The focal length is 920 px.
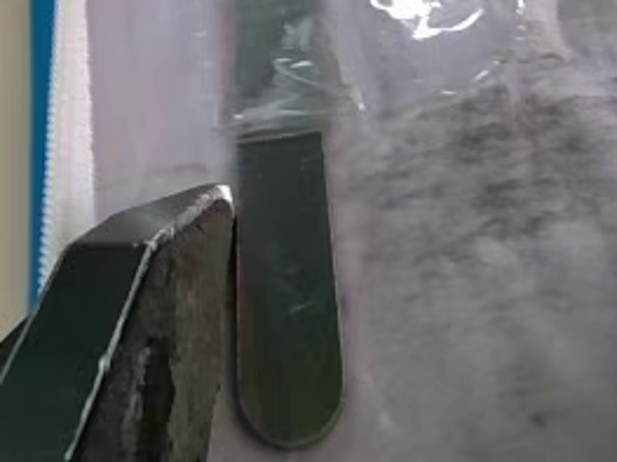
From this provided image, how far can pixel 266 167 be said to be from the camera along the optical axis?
0.11 metres

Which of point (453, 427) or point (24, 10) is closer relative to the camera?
point (453, 427)

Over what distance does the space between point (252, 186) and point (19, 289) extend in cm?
3.0

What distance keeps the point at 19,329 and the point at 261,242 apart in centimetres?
3.7

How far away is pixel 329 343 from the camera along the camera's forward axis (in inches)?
4.00

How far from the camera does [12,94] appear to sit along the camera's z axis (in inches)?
5.01

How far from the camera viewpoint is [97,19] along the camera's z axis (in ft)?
0.40

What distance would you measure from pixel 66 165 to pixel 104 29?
0.066ft

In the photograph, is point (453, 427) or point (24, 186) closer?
point (453, 427)

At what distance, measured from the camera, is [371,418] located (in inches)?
3.86

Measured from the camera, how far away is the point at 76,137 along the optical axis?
0.379ft

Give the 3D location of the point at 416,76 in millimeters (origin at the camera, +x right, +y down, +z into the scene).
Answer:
(14, -19, 114)

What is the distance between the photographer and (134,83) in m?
0.12

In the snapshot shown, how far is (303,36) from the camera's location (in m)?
0.12

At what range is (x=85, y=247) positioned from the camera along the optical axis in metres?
0.09

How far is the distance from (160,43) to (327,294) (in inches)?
1.62

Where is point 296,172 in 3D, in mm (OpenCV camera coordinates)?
(-1, -7, 110)

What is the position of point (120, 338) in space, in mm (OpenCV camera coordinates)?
(-15, 8, 75)

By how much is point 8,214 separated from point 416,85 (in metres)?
0.05
